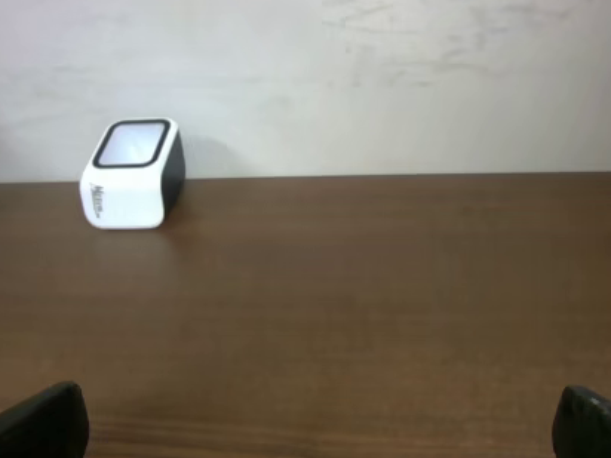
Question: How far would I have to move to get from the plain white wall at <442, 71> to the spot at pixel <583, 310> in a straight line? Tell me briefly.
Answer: ~30.9 cm

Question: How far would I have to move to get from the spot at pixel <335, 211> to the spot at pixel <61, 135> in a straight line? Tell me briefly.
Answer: ~38.5 cm

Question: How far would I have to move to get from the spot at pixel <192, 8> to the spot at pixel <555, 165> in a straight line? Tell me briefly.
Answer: ~47.2 cm

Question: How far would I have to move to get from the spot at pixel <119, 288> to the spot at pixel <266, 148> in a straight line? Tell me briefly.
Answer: ~26.8 cm

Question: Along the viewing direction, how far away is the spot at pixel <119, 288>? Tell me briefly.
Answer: It's about 43.7 cm away.

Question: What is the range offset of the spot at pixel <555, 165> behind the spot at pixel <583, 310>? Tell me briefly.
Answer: Just about 22.1 cm.

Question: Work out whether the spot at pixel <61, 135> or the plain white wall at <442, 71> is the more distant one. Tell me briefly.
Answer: The spot at pixel <61, 135> is deeper.

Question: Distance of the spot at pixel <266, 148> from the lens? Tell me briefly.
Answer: It's roughly 62.0 cm from the lens.

